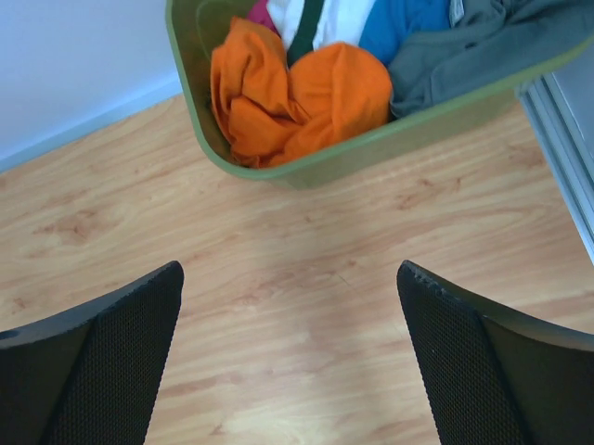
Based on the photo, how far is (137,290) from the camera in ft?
0.350

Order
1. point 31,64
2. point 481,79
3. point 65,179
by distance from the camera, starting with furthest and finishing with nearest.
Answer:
point 65,179 > point 31,64 > point 481,79

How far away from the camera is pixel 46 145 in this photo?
62.9 cm

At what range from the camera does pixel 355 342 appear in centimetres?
45.9

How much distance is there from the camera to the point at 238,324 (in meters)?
0.501

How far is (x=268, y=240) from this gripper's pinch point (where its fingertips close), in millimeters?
358

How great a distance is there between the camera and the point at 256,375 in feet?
1.591

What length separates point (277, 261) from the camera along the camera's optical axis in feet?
1.634

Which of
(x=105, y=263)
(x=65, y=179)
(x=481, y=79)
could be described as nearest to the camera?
(x=481, y=79)

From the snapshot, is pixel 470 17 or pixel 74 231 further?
pixel 74 231

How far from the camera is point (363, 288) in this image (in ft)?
1.526

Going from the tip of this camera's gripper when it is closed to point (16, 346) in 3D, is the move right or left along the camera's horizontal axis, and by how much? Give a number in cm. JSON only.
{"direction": "left", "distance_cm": 4.8}

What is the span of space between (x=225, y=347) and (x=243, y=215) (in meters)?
0.186

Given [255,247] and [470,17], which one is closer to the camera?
[470,17]

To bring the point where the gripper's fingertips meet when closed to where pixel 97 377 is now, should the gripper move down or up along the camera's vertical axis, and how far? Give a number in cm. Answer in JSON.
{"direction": "down", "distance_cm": 1.7}

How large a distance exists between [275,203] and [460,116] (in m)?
0.258

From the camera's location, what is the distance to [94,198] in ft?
1.927

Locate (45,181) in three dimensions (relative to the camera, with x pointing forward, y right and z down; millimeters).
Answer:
(618, -431, -69)

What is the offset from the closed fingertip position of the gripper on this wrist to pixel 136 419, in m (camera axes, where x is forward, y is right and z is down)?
(-0.045, -0.045, 0.038)

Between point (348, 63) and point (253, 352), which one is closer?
point (348, 63)

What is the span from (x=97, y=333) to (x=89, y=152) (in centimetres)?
61.4

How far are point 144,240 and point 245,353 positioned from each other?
232 mm

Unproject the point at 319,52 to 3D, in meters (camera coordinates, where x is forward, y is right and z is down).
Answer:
(0.348, 0.026, -0.164)

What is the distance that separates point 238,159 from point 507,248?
1.102 feet

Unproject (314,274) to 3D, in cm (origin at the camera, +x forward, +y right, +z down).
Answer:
(48.3, 2.8, 7.2)

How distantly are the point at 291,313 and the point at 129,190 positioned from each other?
325 millimetres

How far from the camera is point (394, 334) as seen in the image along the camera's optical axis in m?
0.449
